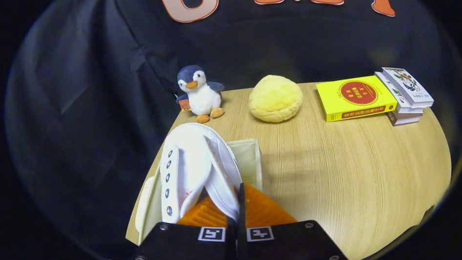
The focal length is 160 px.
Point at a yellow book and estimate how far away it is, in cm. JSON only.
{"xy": [354, 97], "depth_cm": 40.5}
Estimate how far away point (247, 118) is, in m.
0.54
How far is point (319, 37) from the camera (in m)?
0.49
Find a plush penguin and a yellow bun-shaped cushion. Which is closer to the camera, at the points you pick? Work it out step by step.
Plush penguin: at (200, 94), depth ≈ 53.0 cm
Yellow bun-shaped cushion: at (275, 98), depth ≈ 43.4 cm
Comparison: 43.4 < 53.0
Answer: yellow bun-shaped cushion
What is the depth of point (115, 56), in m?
0.61
